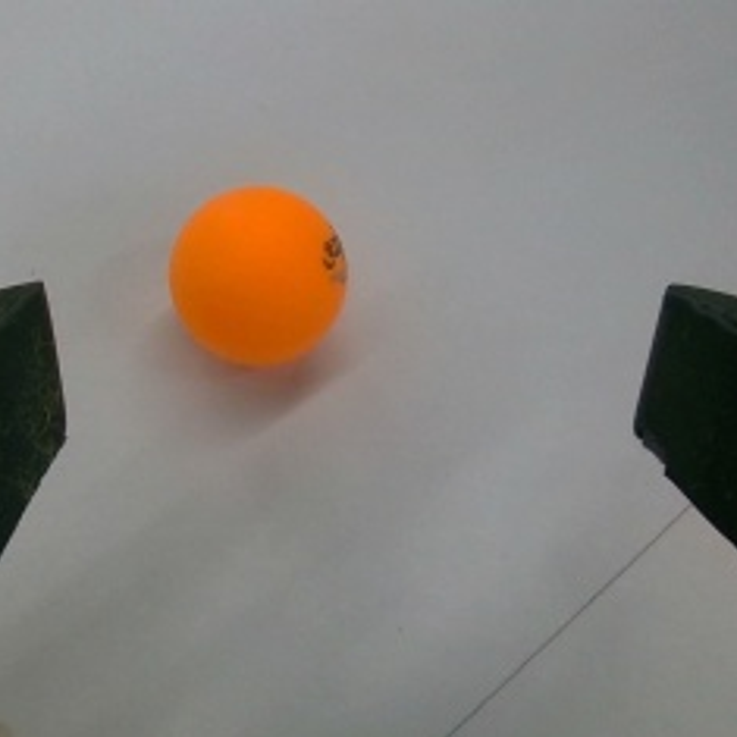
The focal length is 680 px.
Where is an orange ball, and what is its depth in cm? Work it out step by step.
Position in the image: (258, 268)
Edges: (208, 349), (306, 203)
Span in pixels = sqrt((306 - 208)^2 + (349 - 203)^2) = 176 px
Physical span ≈ 3.7 cm
Depth = focal length * physical span / span in pixels = 680 * 3.7 / 176 = 14.3 cm
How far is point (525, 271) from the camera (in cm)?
19.1
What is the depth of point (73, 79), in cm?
20.3
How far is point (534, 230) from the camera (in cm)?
19.9
